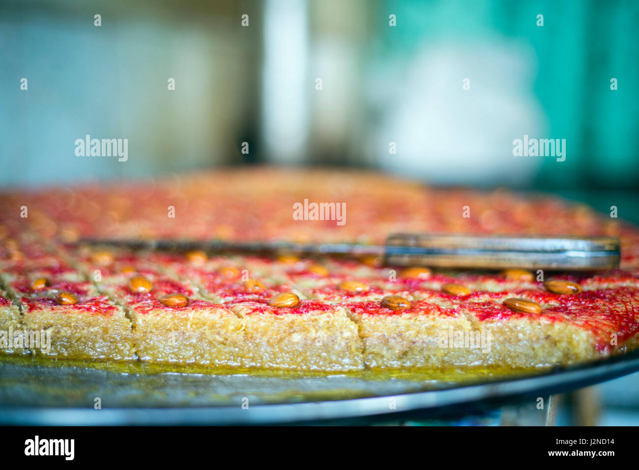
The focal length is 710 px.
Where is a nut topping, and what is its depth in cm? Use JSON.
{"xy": [523, 305], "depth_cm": 37.1}
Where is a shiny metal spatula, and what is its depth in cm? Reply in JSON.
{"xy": [432, 249], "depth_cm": 43.0}
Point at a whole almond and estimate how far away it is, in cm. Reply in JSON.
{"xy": [562, 287], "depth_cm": 39.8}
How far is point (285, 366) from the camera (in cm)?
35.8
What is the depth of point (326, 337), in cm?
36.2
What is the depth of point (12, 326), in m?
0.371
